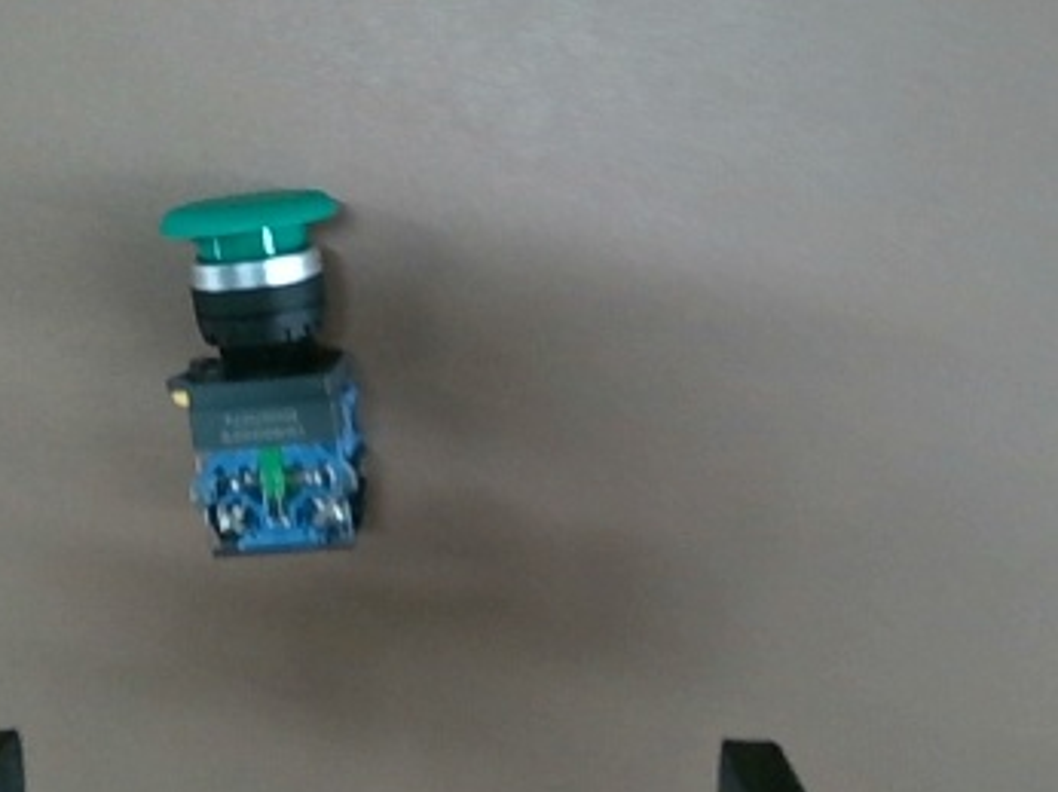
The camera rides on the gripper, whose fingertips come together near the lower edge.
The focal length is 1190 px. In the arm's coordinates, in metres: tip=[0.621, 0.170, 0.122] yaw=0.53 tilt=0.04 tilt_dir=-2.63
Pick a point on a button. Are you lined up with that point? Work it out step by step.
Button: pixel (261, 380)
Spot straight below the gripper: (432, 524)
Offset right in the picture ~ -0.035 m
Offset up in the picture ~ 0.039 m
Picture right, in the arm's axes = (cos(yaw), sin(yaw)) = (cos(0.53), sin(0.53)) = (0.863, 0.506)
Picture up, in the arm's axes = (-sin(yaw), cos(yaw)) = (-0.506, 0.863)
Move = offset right * picture right + offset up * picture up = -0.035 * (0.863, 0.506) + 0.039 * (-0.506, 0.863) = (-0.050, 0.016) m
New position = tip + move = (0.621, 0.170) + (-0.050, 0.016) = (0.571, 0.186) m
Length of the move = sqrt((-0.050)**2 + 0.016**2) = 0.052 m
Lined up (within 0.02 m)? 0.052 >= 0.02, so no
